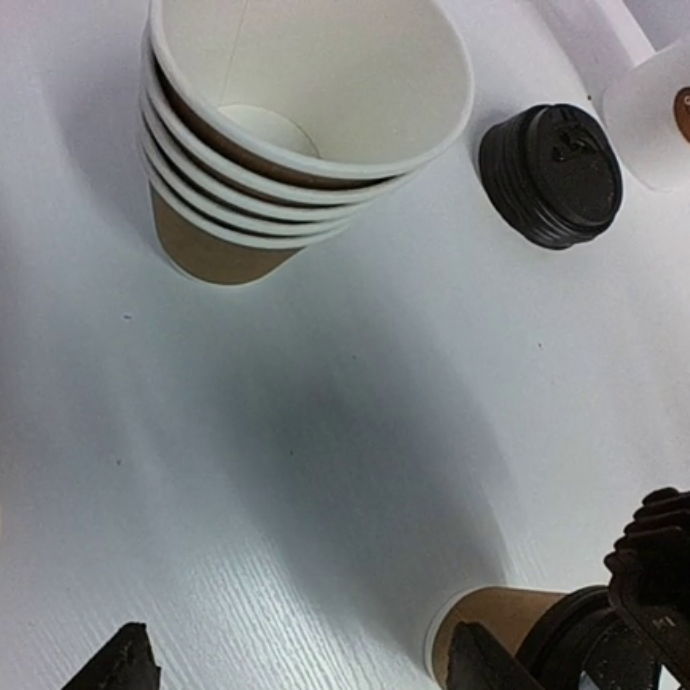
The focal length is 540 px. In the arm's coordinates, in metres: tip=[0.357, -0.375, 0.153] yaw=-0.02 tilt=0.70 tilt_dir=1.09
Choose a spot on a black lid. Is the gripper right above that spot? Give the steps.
Black lid: at (547, 160)
Spot straight below the gripper: (192, 546)
Offset right in the picture ≈ 0.183 m
Offset up in the picture ≈ 0.205 m
Picture right, in the arm's axes = (cos(yaw), sin(yaw)) = (cos(-0.02), sin(-0.02)) = (1.000, -0.020)
Picture up, in the arm's axes = (-sin(yaw), cos(yaw)) = (0.020, 1.000)
Move = offset right · picture right + offset up · picture up = 0.183 · (1.000, -0.020) + 0.205 · (0.020, 1.000) = (0.187, 0.201) m
New position = tip + move = (0.357, -0.375) + (0.187, 0.201) = (0.544, -0.174) m
Length of the move = √(0.187² + 0.201²) = 0.275 m
Lined up (within 0.02 m)? 0.275 ≥ 0.02, so no
